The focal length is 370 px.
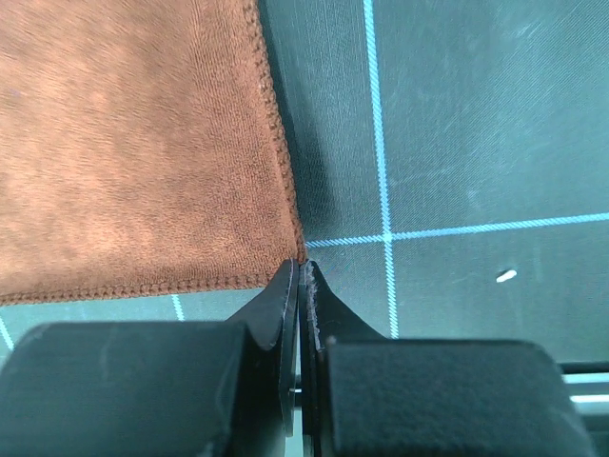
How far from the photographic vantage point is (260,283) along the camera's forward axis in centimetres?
16.5

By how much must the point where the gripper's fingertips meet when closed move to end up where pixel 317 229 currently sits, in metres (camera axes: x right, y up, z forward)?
(0.008, 0.017, 0.013)

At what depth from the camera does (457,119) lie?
0.461 feet

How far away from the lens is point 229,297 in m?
0.178

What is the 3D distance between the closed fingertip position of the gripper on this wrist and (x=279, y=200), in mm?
31

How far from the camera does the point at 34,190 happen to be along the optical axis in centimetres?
16.4

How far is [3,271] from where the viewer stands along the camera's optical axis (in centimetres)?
18.2

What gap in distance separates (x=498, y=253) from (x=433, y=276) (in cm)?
2.8

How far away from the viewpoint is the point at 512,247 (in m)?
0.154

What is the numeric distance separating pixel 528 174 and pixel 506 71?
0.130 ft

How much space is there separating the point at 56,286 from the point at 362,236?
15.1cm

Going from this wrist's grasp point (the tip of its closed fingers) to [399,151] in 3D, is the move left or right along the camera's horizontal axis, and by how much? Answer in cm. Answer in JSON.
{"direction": "right", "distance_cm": 4.0}

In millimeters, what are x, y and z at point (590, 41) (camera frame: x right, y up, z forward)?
(98, 64, 127)

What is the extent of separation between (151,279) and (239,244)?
49 mm

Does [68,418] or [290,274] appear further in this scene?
[290,274]

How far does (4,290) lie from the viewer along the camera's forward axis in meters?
0.187

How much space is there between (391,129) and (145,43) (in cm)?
9.9

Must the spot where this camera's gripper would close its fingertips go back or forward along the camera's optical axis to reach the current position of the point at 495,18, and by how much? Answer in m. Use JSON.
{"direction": "back", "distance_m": 0.021}

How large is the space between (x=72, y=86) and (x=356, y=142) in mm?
116

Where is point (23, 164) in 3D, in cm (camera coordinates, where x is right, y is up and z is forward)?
(-12.3, 2.8, 16.0)

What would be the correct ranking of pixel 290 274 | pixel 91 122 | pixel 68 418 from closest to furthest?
pixel 68 418, pixel 290 274, pixel 91 122

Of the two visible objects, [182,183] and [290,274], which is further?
[182,183]

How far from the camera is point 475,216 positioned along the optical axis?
151 millimetres

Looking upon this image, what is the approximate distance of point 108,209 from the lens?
0.164 m

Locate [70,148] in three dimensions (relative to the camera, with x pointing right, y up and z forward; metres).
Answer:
(-0.099, 0.034, 0.156)

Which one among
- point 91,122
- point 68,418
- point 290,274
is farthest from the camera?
point 91,122
